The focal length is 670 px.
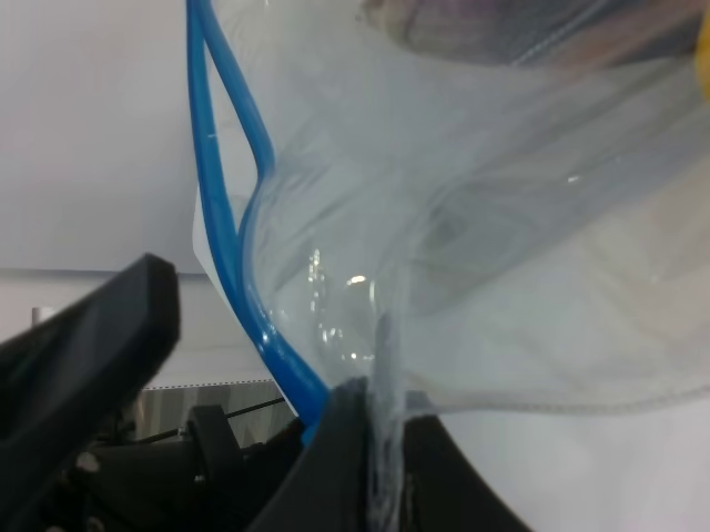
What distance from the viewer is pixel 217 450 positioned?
57.3 centimetres

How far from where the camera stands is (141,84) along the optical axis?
779 mm

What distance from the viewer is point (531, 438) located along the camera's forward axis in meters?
0.31

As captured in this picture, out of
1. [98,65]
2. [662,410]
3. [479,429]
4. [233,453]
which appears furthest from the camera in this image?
[98,65]

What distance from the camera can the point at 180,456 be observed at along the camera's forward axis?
1.892 ft

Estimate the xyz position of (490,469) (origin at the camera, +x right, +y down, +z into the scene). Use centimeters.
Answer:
(6.5, 9.9, 33.3)

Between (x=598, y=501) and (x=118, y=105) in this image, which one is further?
(x=118, y=105)

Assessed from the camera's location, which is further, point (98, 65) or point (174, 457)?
point (98, 65)

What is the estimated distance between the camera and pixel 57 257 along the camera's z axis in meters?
0.91

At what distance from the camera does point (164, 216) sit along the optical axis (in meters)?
0.90

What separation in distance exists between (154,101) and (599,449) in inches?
26.53

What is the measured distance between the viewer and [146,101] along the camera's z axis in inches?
31.21

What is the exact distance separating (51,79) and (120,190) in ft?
0.52

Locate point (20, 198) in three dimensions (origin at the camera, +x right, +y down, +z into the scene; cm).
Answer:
(-41.0, -8.3, 83.0)

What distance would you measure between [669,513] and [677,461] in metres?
0.02

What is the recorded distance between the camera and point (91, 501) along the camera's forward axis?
51.9 cm

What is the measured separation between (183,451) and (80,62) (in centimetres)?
44.1

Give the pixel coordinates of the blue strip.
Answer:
[239, 255]
